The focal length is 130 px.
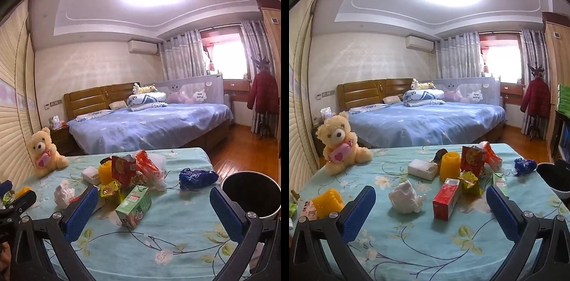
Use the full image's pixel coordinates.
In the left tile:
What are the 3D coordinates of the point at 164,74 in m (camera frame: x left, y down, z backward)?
(-0.551, -1.637, -3.016)

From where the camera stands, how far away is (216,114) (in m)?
1.444

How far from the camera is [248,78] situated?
67.29 inches

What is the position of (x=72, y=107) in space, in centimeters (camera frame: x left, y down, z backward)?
(125.3, -61.3, -219.0)

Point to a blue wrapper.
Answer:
[197, 178]

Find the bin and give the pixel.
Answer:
(252, 197)

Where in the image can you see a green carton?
(134,207)

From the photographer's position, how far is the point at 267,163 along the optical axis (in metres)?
1.116

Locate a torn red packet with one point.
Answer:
(123, 170)

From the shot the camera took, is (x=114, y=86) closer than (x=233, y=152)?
No

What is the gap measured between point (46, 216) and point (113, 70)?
2938 mm

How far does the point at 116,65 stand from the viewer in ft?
8.573

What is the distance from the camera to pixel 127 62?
2745 millimetres

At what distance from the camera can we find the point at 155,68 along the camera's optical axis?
321.0 cm

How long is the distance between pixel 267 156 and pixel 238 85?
1.497m

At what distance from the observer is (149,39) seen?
2626 millimetres

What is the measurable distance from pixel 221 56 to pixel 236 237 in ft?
11.123

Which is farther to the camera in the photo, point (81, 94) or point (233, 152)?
point (81, 94)

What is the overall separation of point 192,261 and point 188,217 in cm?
9.9

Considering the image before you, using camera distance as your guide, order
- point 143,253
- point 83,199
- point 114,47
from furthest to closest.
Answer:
point 114,47
point 143,253
point 83,199

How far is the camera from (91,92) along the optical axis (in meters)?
2.364
